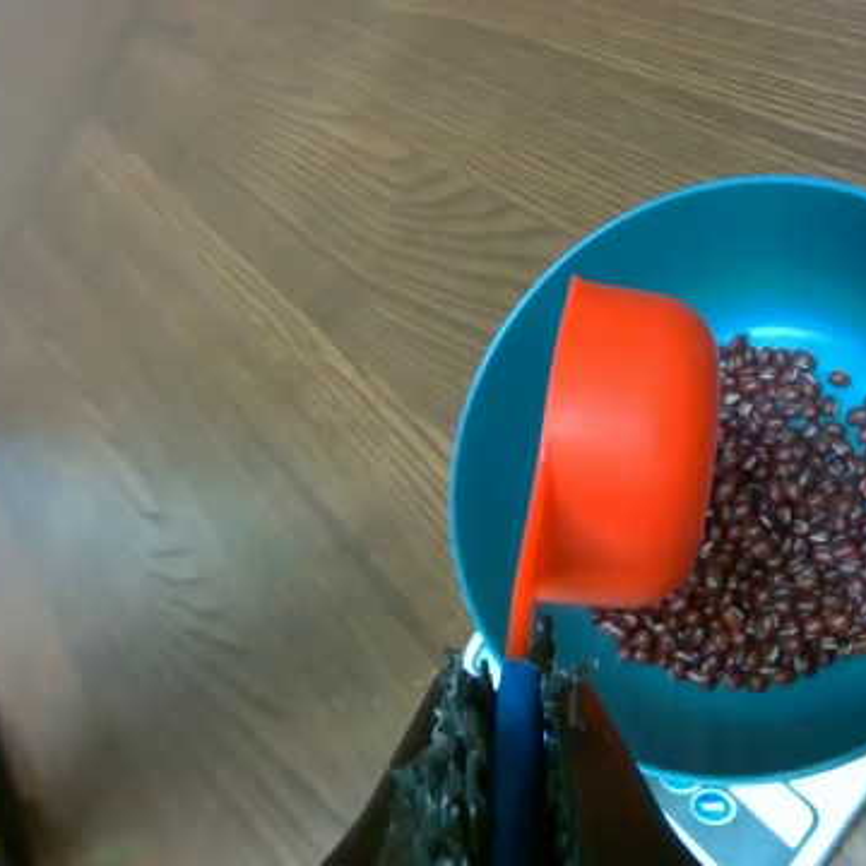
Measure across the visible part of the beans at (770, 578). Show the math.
Actual span ≈ 9.8 cm
Endpoints: (721, 683), (851, 409)
Span in the image = √((851 − 721)² + (683 − 409)²) = 303 px
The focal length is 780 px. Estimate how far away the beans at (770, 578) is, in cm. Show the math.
Depth = focal length × actual span ÷ span in the image = 780 × 9.8 ÷ 303 = 25.2 cm
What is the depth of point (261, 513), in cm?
45.7
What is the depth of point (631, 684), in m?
0.25
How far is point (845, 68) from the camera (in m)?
0.34
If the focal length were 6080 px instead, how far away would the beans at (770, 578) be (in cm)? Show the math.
Depth = focal length × actual span ÷ span in the image = 6080 × 9.8 ÷ 303 = 196.6 cm
